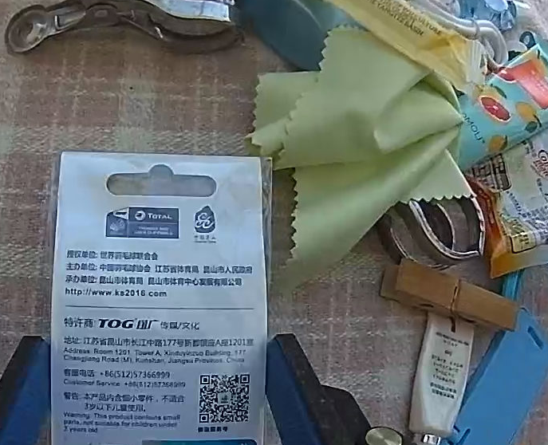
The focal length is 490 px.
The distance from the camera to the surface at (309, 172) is 150 mm.
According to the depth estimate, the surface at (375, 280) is 169 mm from the camera.
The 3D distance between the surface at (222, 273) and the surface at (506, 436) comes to 141 mm.
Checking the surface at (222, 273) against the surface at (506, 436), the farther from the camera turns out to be the surface at (506, 436).
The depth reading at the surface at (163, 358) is 117 mm.
